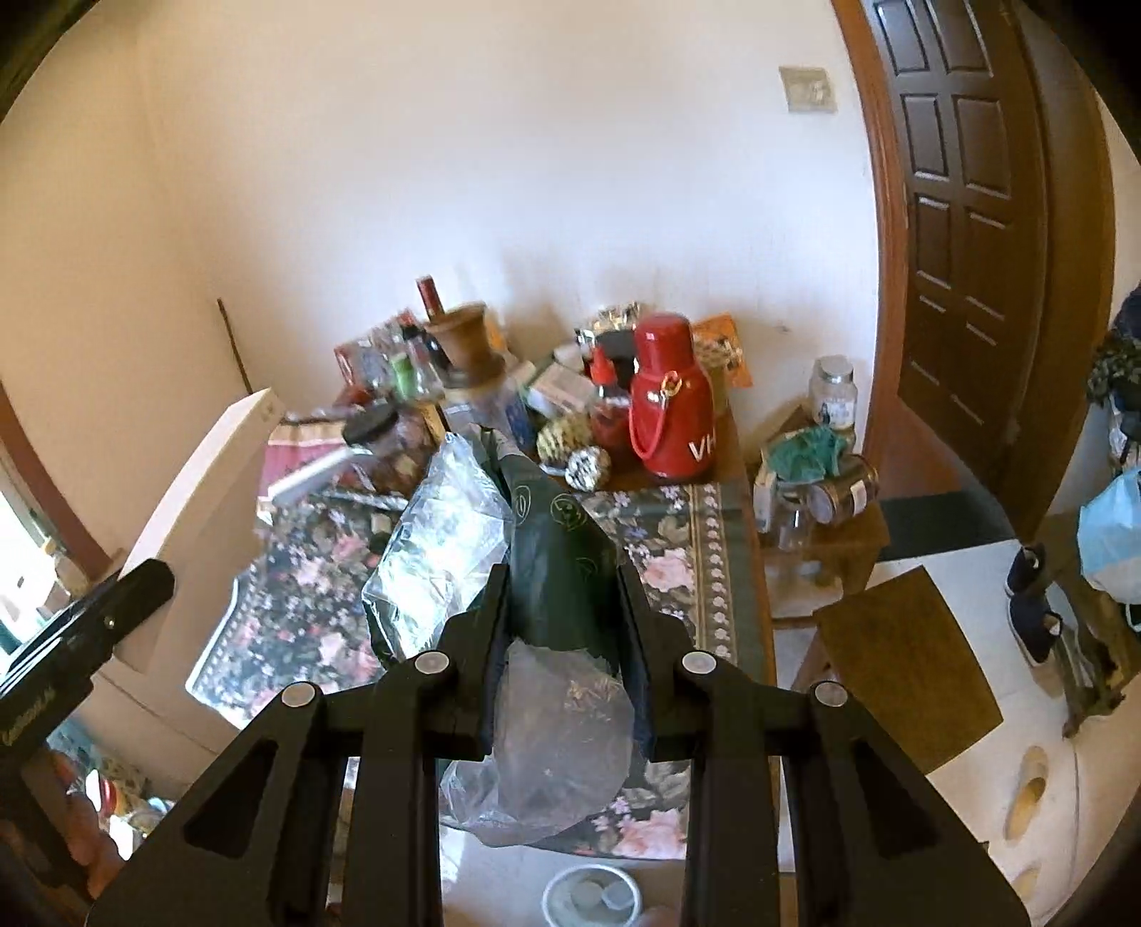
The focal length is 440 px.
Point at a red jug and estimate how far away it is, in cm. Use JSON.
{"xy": [671, 393], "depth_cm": 44.9}
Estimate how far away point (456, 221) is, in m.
0.700
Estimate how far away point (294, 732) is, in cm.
5.4
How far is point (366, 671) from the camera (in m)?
0.422
